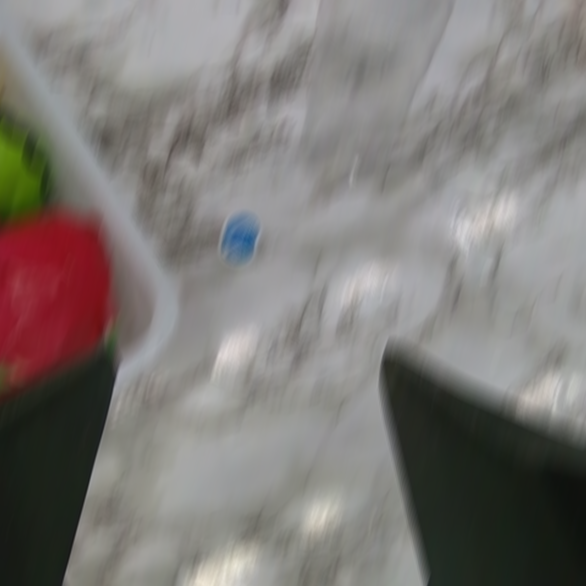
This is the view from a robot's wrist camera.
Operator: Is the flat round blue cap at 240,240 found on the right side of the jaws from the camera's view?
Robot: No.
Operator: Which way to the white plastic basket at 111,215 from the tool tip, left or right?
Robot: Left, no doubt.
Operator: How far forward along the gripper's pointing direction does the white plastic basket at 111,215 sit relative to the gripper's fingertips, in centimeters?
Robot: Close to 11 centimetres.
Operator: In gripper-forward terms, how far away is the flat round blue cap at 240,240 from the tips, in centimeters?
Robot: Something like 17 centimetres.
